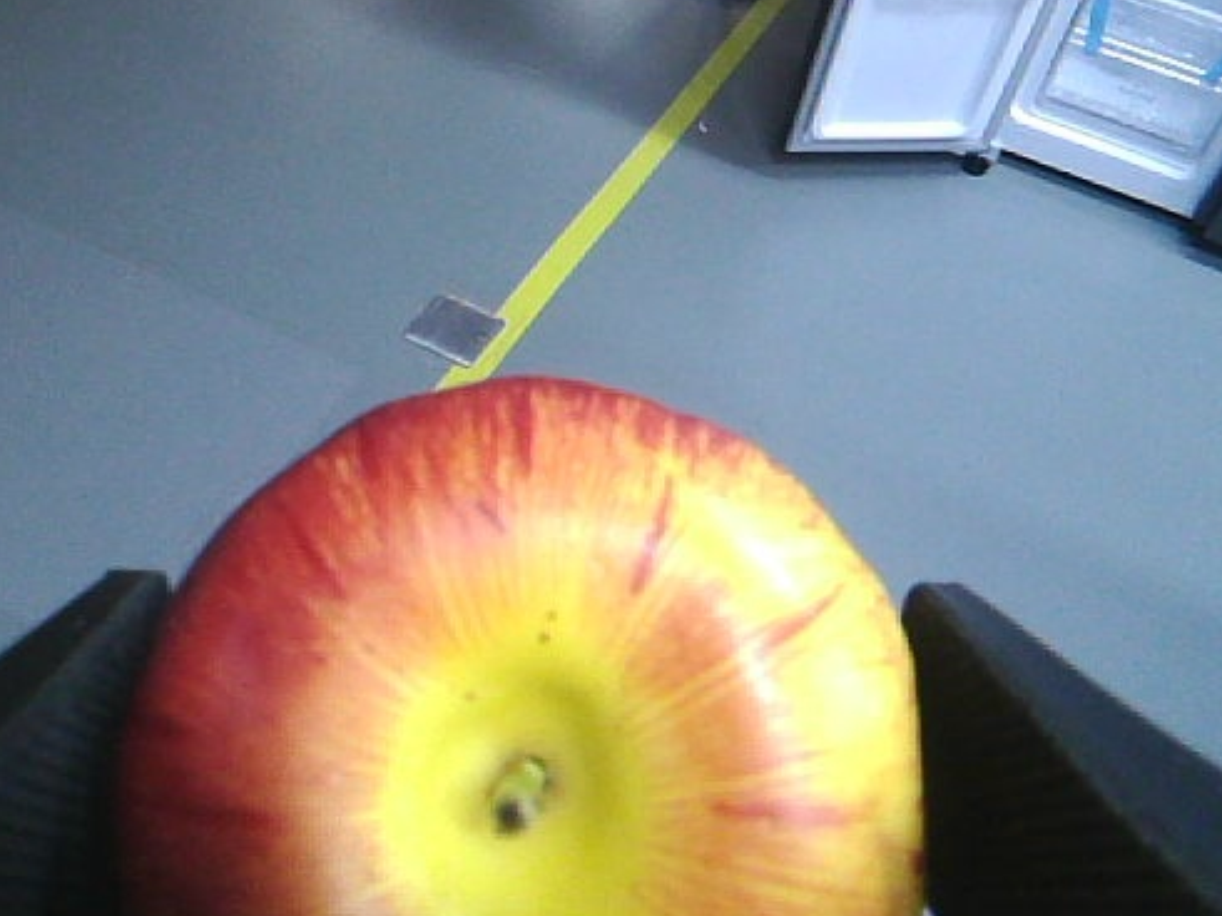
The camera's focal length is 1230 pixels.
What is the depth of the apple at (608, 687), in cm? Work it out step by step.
True size ≈ 6.5 cm
Opposite edges: (140, 687), (912, 687)
Size in the image = 912 - 140 = 772 px
Depth = focal length × true size / size in the image = 1230 × 6.5 / 772 = 10.4 cm
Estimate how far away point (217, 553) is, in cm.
10.8
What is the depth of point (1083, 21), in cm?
207.1
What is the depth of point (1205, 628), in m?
1.570
